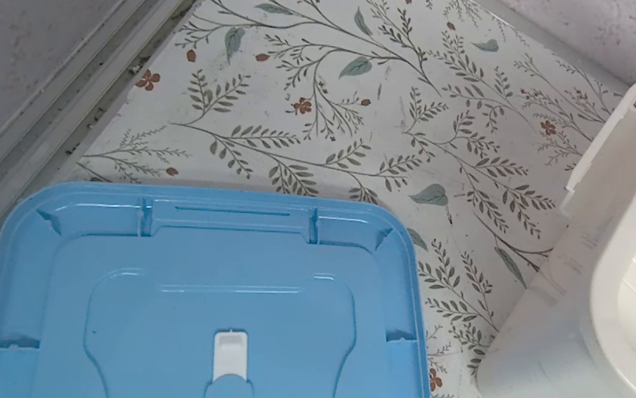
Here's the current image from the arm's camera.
- Guess how far the point at [399, 313] is from the lens. Tell me briefly.
- It's about 13.4 inches away.
- Is the point at [237, 190] farther from the camera than the point at [389, 31], or is it the other way around? Tell me briefly.
- The point at [389, 31] is farther.
- If you stretched a string from the point at [18, 157] straight to the point at [209, 2], how long would it be? Tell me briefly.
- Approximately 6.7 inches.
